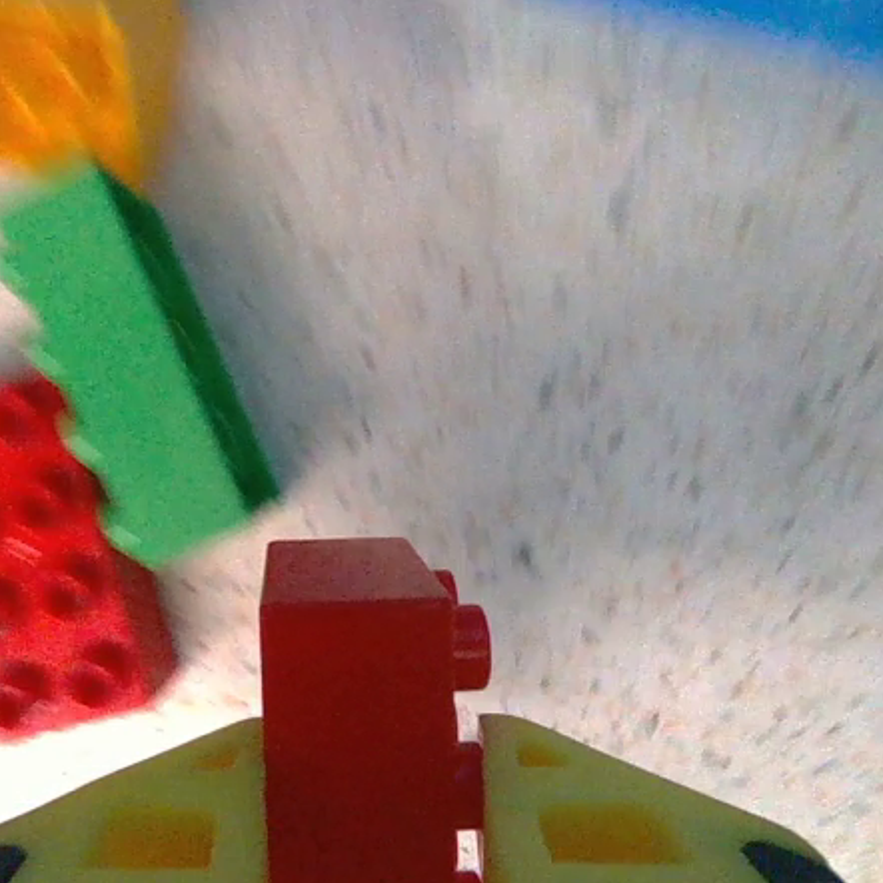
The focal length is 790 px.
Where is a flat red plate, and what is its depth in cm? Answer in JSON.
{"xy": [32, 554], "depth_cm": 13.7}
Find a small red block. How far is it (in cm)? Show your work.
Position in the image: (360, 752)
Edge pixels: (264, 741), (456, 741)
Span in the image = 456 − 264 = 192 px
True span ≈ 1.9 cm
Distance from the camera = focal length × true span / span in the image = 790 × 1.9 / 192 = 7.8 cm
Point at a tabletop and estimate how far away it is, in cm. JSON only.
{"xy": [684, 384], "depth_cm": 14.9}
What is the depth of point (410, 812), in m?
0.079
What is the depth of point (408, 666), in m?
0.079
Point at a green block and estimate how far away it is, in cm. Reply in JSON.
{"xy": [134, 366], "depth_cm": 12.3}
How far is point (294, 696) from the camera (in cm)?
7.9
